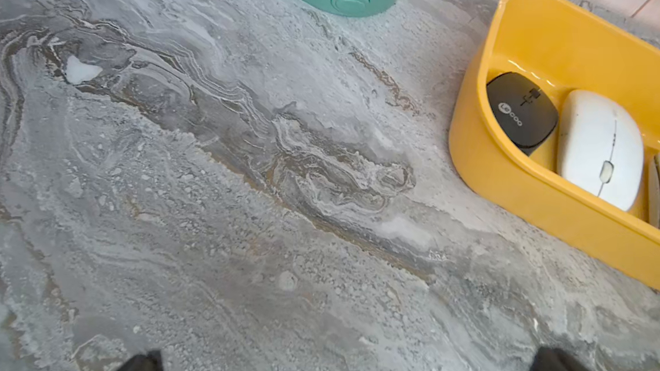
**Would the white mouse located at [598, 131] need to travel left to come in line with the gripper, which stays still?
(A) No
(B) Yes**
(B)

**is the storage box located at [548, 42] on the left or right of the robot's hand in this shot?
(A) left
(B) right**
(B)

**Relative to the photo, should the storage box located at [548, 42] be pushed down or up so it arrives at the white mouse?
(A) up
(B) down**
(B)

